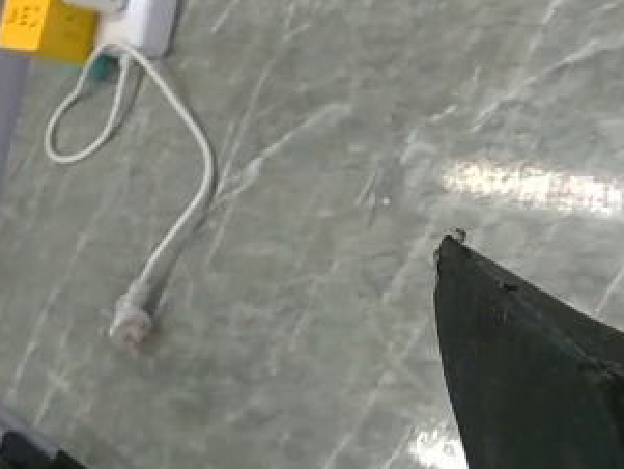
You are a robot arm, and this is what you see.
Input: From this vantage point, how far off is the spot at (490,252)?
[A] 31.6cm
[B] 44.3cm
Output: B
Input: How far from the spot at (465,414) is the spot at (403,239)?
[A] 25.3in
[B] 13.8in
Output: B
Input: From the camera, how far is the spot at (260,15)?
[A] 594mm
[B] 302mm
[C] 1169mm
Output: A
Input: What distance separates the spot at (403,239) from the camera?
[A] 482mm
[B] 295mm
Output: A
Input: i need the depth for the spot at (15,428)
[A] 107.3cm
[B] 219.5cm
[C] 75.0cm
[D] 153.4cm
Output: C
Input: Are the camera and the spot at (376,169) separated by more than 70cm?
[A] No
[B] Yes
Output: A
